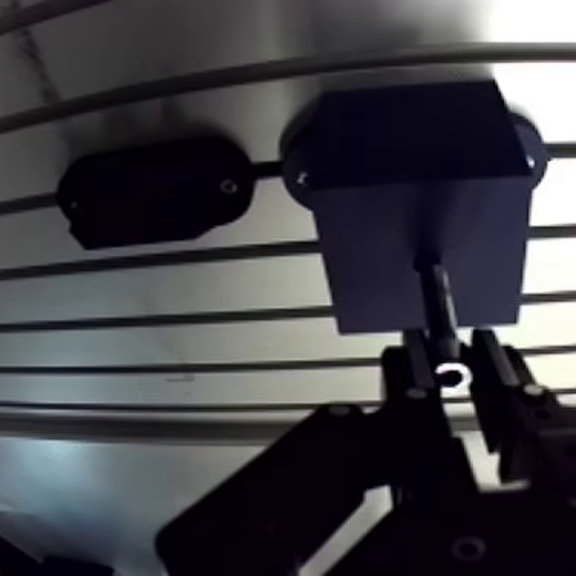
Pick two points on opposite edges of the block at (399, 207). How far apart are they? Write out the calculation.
Physical size: about 7.4 cm
Edges: (313, 212), (530, 200)
Size in pixels = sqrt((530 - 313)^2 + (212 - 200)^2) = 217 px
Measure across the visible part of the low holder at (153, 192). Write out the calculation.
Physical size: about 4.6 cm
Edges: (149, 145), (164, 241)
Size in pixels = sqrt((164 - 149)^2 + (241 - 145)^2) = 97 px
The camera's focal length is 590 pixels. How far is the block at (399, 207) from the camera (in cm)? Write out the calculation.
Distance = focal length * physical size / size in pixels = 590 * 7.4 / 217 = 20.1 cm
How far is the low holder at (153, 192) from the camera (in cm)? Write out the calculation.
Distance = focal length * physical size / size in pixels = 590 * 4.6 / 97 = 28.0 cm
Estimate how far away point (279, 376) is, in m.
0.39
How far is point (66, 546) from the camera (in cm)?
70.4
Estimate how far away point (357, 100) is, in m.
0.23
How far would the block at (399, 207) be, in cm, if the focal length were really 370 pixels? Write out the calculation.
Distance = focal length * physical size / size in pixels = 370 * 7.4 / 217 = 12.6 cm
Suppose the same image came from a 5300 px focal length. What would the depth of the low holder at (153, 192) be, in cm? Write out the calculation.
Distance = focal length * physical size / size in pixels = 5300 * 4.6 / 97 = 251.3 cm
